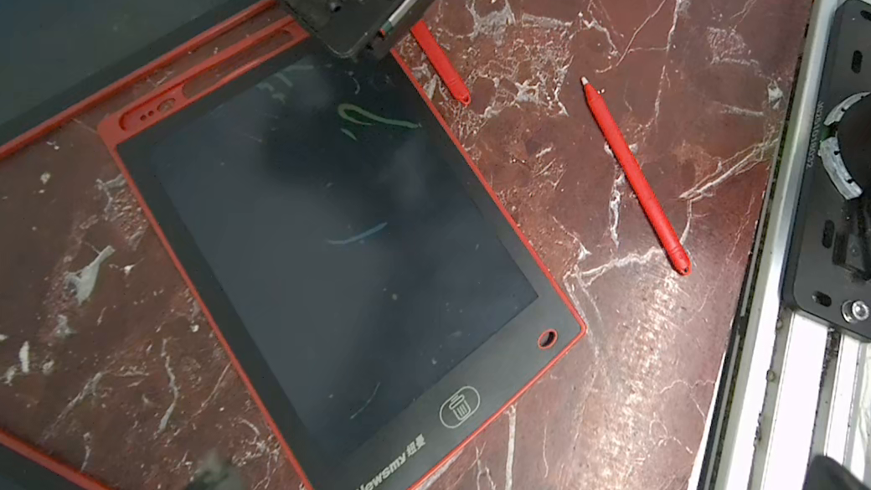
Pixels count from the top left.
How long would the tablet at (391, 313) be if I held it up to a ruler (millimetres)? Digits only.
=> 225
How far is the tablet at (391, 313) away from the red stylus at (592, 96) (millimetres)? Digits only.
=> 158
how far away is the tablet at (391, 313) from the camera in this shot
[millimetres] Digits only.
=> 278
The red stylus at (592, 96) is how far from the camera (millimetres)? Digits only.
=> 328
